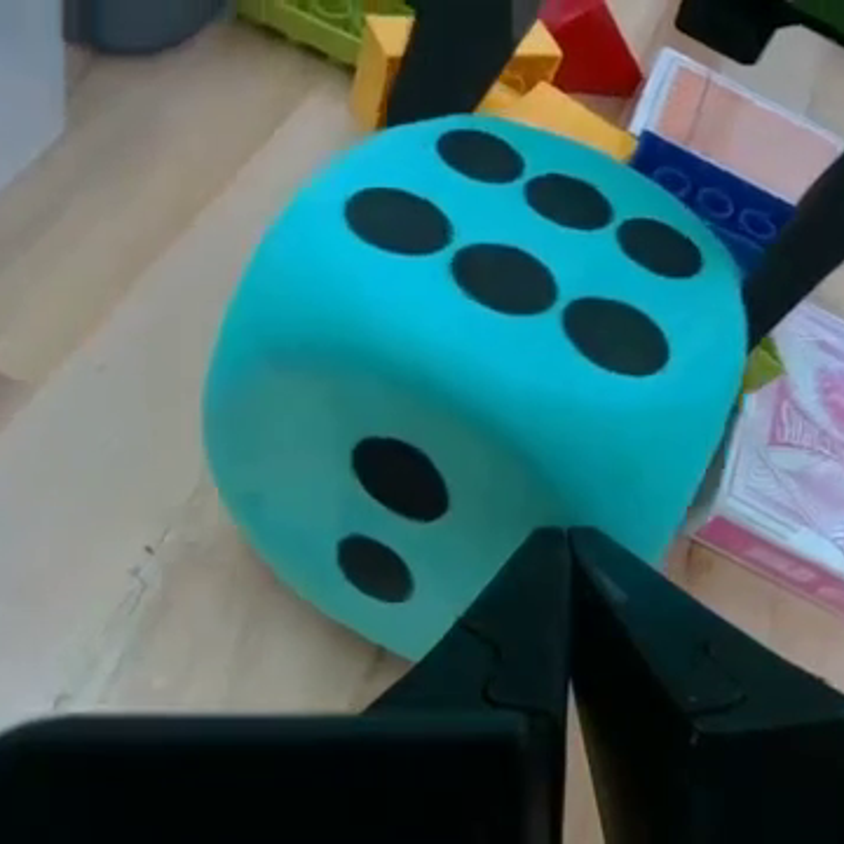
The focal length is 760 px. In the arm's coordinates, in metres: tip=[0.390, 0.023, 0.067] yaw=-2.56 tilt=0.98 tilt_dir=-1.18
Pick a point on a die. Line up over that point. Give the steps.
Die: at (451, 446)
Spot straight below the gripper: (458, 699)
Offset right in the image ≈ -0.020 m
Offset up in the image ≈ 0.013 m
Image right, in the arm's axes = (cos(yaw), sin(yaw)) = (cos(-2.56), sin(-2.56)) = (-0.836, -0.549)
Image up, in the arm's axes = (-sin(yaw), cos(yaw)) = (0.549, -0.836)
Move = offset right · image right + offset up · image up = -0.020 · (-0.836, -0.549) + 0.013 · (0.549, -0.836) = (0.024, 0.000) m
Target = tip + move = (0.390, 0.023) + (0.024, 0.000) = (0.414, 0.023) m
Distance to move = √(0.024² + 0.000²) = 0.024 m
Lined up already (within 0.02 m)? 0.024 ≥ 0.02, so no
